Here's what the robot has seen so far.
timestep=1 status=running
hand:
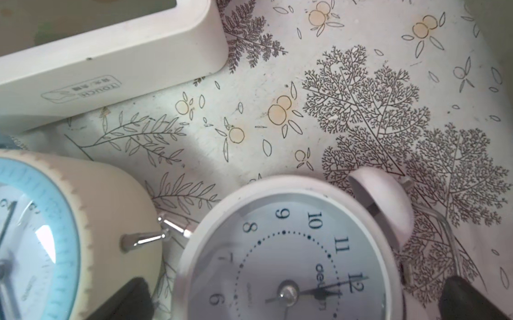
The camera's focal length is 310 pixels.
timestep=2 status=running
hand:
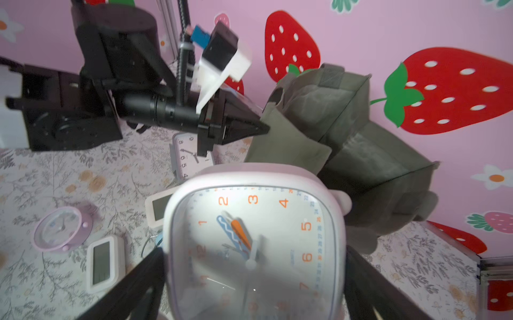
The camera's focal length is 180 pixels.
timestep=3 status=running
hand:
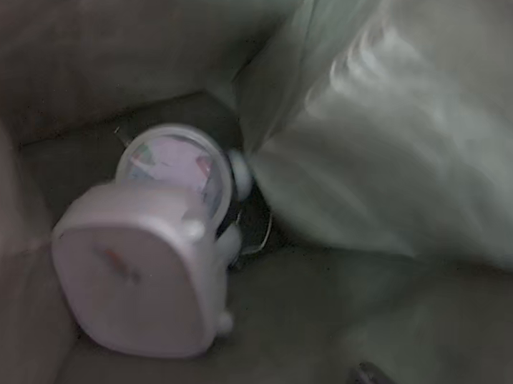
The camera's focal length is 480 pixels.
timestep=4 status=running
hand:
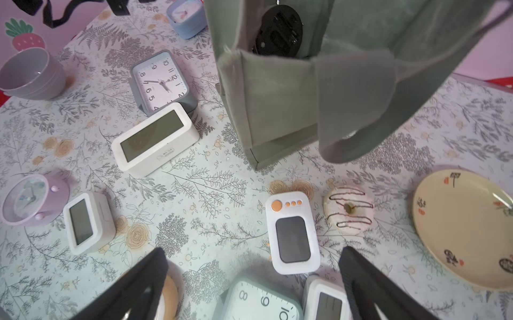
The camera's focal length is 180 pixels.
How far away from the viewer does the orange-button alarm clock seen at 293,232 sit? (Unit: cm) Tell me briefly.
Close to 25.5 cm.
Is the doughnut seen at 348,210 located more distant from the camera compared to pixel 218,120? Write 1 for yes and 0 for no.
0
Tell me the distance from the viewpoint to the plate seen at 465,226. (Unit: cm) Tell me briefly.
Around 26.9 cm.
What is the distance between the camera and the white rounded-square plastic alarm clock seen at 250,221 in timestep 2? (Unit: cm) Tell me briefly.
About 9.1 cm.
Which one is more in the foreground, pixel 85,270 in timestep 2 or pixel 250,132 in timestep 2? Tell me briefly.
Pixel 250,132 in timestep 2.
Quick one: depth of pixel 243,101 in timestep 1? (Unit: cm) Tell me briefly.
Pixel 243,101 in timestep 1 sits about 17.0 cm away.
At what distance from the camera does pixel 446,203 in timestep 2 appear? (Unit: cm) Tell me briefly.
It's roughly 45.5 cm from the lens.
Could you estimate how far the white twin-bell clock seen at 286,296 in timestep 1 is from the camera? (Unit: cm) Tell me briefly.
Approximately 11.0 cm.
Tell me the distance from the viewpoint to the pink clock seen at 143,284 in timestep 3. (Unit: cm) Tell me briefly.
Estimated at 26.1 cm.
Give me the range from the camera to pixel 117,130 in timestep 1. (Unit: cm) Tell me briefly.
17.8 cm.
